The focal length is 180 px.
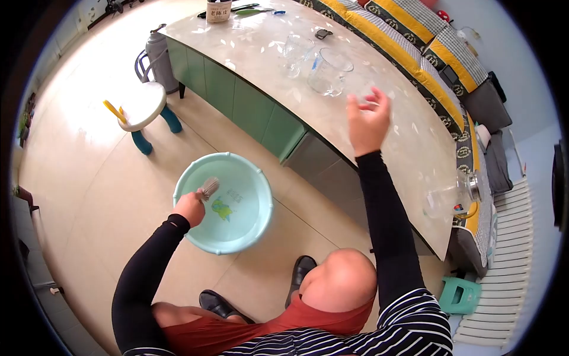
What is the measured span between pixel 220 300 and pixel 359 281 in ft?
1.776

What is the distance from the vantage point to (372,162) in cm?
32.9

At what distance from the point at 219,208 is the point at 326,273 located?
0.484m

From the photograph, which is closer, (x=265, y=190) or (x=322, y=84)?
(x=322, y=84)

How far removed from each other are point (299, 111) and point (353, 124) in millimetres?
140

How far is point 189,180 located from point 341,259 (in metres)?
0.544

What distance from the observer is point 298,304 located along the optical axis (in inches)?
14.48

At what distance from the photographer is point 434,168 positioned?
0.502 meters

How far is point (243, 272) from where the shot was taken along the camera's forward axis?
65.5 centimetres

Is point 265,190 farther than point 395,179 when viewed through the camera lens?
Yes

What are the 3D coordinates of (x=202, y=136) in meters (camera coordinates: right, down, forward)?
(-0.368, -0.208, 0.702)

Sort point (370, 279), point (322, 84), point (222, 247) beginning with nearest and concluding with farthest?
point (370, 279) → point (322, 84) → point (222, 247)

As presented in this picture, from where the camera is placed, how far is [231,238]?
58.8 cm

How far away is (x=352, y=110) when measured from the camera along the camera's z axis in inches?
11.78

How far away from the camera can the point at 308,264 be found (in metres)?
0.682

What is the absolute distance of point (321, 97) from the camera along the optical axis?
1.343 feet

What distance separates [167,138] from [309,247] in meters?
0.751

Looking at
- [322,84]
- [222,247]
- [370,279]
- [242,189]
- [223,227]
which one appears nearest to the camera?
[370,279]

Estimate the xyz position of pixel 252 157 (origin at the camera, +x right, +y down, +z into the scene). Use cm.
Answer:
(-15.0, -11.5, 74.0)

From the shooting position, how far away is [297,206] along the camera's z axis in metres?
0.756

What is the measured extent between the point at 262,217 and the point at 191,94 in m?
0.680

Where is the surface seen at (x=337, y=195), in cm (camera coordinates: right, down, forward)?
(18.9, 4.2, 68.9)

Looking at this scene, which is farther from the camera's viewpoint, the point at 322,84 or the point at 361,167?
the point at 322,84
